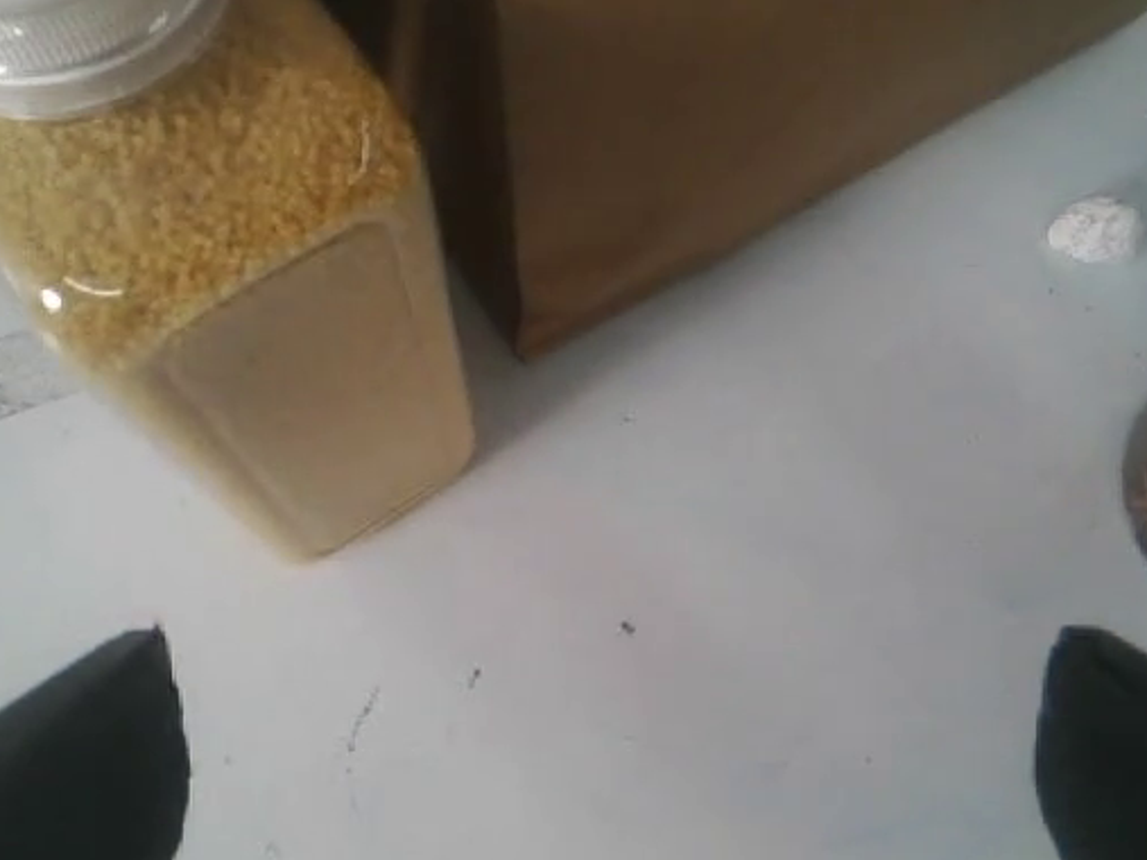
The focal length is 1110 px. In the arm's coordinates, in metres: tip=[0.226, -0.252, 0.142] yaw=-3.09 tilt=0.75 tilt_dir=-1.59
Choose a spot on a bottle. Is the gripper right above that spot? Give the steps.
Bottle: pixel (197, 236)
Going straight down, the gripper lands at: (565, 789)
Gap right in the picture ≈ -0.051 m
Gap up in the picture ≈ 0.056 m
Picture right, in the arm's axes = (cos(yaw), sin(yaw)) = (cos(-3.09), sin(-3.09)) = (-0.999, -0.052)
Picture up, in the arm's axes = (-sin(yaw), cos(yaw)) = (0.052, -0.999)
Move = gap right * picture right + gap up * picture up = -0.051 * (-0.999, -0.052) + 0.056 * (0.052, -0.999) = (0.054, -0.053) m
Target = tip + move = (0.226, -0.252) + (0.054, -0.053) = (0.280, -0.305) m
Distance to move = sqrt(0.054^2 + (-0.053)^2) = 0.076 m
Lined up (within 0.02 m)? 0.076 >= 0.02, so no
